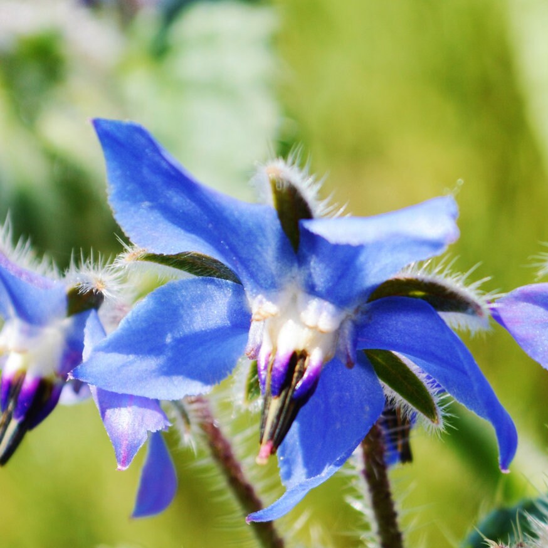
- I'd like the distance from the camera to the black stamen cone at x=281, y=405.
- about 0.075 meters
- Quick one: depth of the hairy flower stem at x=394, y=541?
- about 0.090 meters
- What's the distance from my viewpoint to the borage flower at x=284, y=310?
- about 0.078 meters
